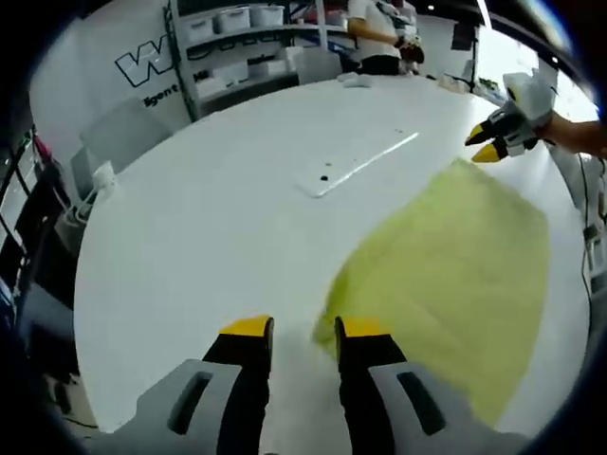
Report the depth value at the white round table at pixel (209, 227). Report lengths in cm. 22.1 cm
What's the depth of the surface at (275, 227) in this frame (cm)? 21.2 cm
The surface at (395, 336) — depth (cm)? 12.4 cm
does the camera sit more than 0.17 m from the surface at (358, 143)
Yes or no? yes
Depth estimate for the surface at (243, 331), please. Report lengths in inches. 3.5 in
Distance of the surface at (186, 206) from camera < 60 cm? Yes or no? yes
